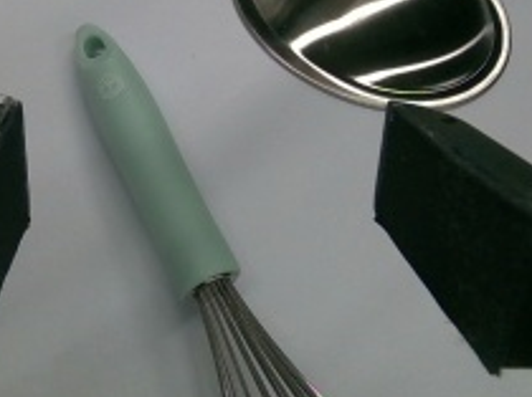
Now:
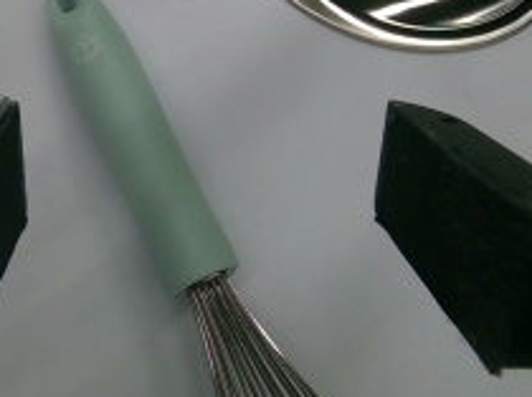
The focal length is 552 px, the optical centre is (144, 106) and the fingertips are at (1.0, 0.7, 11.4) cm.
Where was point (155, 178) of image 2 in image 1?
[167, 193]
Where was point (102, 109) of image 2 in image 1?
[122, 137]
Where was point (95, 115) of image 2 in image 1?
[115, 141]
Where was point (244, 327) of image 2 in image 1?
[246, 324]
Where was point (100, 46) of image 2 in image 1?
[122, 85]
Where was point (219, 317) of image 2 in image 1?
[222, 315]
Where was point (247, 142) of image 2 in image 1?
[245, 176]
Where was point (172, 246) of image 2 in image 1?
[178, 251]
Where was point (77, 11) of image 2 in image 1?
[102, 57]
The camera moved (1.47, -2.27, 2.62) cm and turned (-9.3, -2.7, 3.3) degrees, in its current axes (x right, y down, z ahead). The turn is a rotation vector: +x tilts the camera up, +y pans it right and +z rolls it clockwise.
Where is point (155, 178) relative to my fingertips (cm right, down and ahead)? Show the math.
In image 1: (167, 193)
Lens distortion: small
Without the rotation = (167, 193) rotated by (9.3, 2.7, -3.3) degrees = (195, 101)
Shift in y = 101 − 178 = -77 px
Pixels from centre = 101 − 106 = -5 px
Depth = (focal length × move down − pixels from centre × move ahead) ÷ shift = (552 × (-2.27) − (-5) × 2.62) ÷ (-77) = (-1253.04 − (-13.1)) ÷ (-77) = -1239.94 ÷ (-77) = 16.1 cm
Right of the camera = (x − centre x) × depth ÷ focal length = (155 − 144) × 16.1 ÷ 552 = 0.3 cm
Down from the camera = (y − centre y) × depth ÷ focal length = (178 − 106) × 16.1 ÷ 552 = 2.1 cm
Offset = (right, down, depth) − fingertips = (0.3, 2.1, 16.1) − (1.0, 0.7, 11.4) = (-0.7, 1.4, 4.7) cm
Between the fingers? no
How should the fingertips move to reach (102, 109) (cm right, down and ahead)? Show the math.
In image 1: (122, 137)
Lens distortion: small
Without the rotation = (122, 137) rotated by (9.3, 2.7, -3.3) degrees = (147, 48)
Shift in y = 48 − 109 = -61 px
Pixels from centre = 48 − 106 = -58 px
Depth = (focal length × move down − pixels from centre × move ahead) ÷ shift = (552 × (-2.27) − (-58) × 2.62) ÷ (-61) = (-1253.04 − (-151.96)) ÷ (-61) = -1101.08 ÷ (-61) = 18.1 cm
Right of the camera = (x − centre x) × depth ÷ focal length = (102 − 144) × 18.1 ÷ 552 = -1.4 cm
Down from the camera = (y − centre y) × depth ÷ focal length = (109 − 106) × 18.1 ÷ 552 = 0.1 cm
Offset = (right, down, depth) − fingertips = (-1.4, 0.1, 18.1) − (1.0, 0.7, 11.4) = (-2.4, -0.6, 6.7) cm
Between the fingers? no
